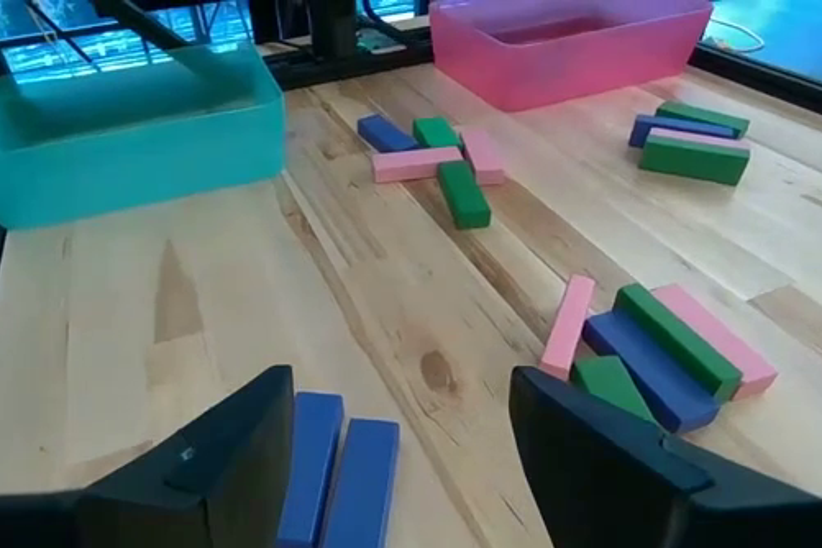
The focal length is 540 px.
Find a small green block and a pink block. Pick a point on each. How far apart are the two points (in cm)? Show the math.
Small green block: at (601, 376), depth ≈ 26.9 cm
Pink block: at (760, 374), depth ≈ 26.1 cm
Offset across the image ≈ 7.6 cm
Depth offset = 26.9 - 26.1 = 0.8 cm
Straight-line distance = √(offset across the image² + depth offset²) = √(7.6² + 0.8²) = 7.6 cm
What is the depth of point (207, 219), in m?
0.42
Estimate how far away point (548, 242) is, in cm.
37.9
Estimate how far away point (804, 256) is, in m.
0.35
